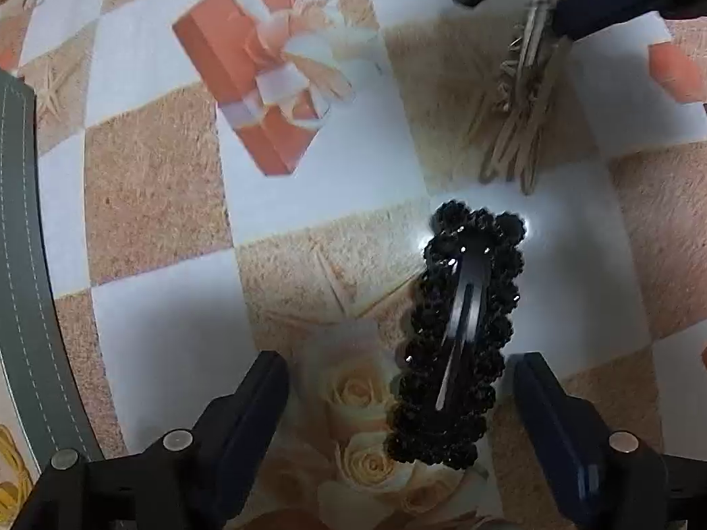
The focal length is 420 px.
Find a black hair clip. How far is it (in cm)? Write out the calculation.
Pixel: (467, 293)
Endpoints: (412, 328), (502, 346)
Size in pixels = √((502 - 412)² + (346 - 328)²) = 92 px
Actual size ≈ 2.7 cm
Depth = focal length · actual size / size in pixels = 420 · 2.7 / 92 = 12.3 cm
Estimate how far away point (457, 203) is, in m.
0.12
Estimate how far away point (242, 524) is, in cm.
11.5
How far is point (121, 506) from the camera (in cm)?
5.8
